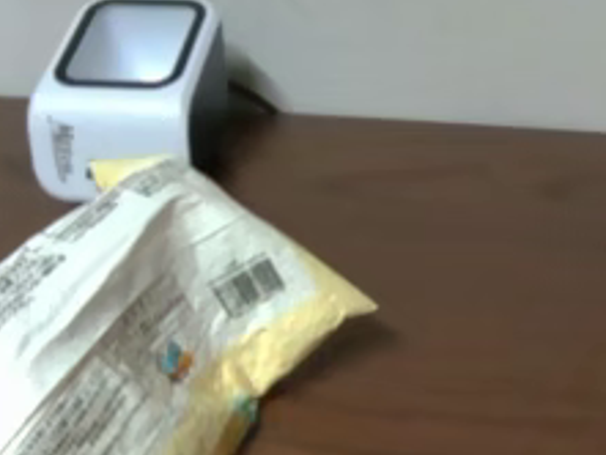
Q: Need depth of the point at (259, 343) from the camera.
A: Approximately 0.352 meters
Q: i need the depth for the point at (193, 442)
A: Approximately 0.325 meters
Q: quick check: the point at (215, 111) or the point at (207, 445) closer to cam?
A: The point at (207, 445)
